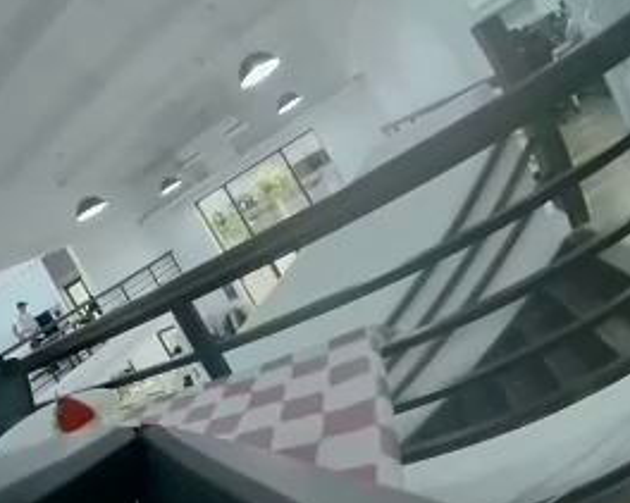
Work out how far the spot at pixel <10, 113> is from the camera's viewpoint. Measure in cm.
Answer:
That's 315.8 centimetres.
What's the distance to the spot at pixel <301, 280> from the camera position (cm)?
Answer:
About 272.0 centimetres from the camera.
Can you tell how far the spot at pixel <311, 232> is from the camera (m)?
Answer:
Its depth is about 0.939 metres.
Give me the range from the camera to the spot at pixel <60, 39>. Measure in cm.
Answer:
The camera is 288.0 centimetres from the spot at pixel <60, 39>.
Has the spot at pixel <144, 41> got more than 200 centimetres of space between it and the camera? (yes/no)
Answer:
yes
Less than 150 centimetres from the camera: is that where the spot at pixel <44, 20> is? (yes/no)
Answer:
no
